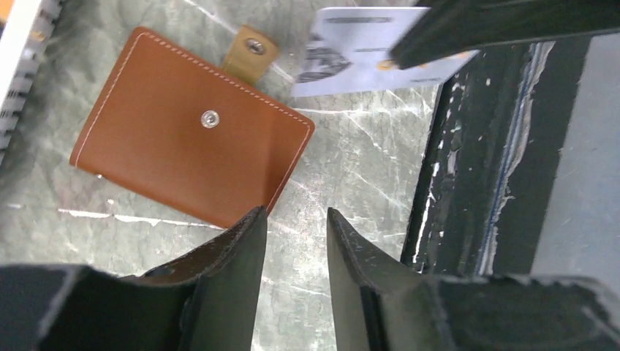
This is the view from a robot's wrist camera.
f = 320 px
> Suppose a detector swapped the horizontal pixel positions of the white card near [347, 66] and the wallet, with x growing rightward. Would the x-value it gives the wallet be too large or too small?
Too large.
> If every pixel's y is replaced by the image height minus y, which side of the wallet does the white card near [347, 66] land on, left or right?
Right.
